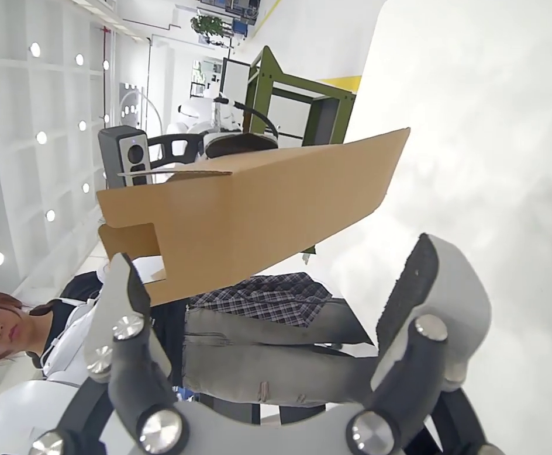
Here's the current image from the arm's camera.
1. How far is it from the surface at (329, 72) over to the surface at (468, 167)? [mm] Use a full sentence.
Measured point to point, the surface at (329, 72) and the surface at (468, 167) are 2121 mm apart.
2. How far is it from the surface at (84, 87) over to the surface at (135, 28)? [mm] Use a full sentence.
Measured point to point, the surface at (84, 87) and the surface at (135, 28) are 1604 mm apart.
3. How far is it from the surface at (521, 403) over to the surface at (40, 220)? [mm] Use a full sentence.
Measured point to point, the surface at (521, 403) and the surface at (40, 220) are 6416 mm apart.
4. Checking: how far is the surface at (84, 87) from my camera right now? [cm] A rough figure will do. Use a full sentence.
Along the camera's viewing axis, the surface at (84, 87) is 556 cm out.
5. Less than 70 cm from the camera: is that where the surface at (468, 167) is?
yes
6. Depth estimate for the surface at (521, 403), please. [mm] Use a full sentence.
From where the picture was taken, the surface at (521, 403) is about 261 mm away.
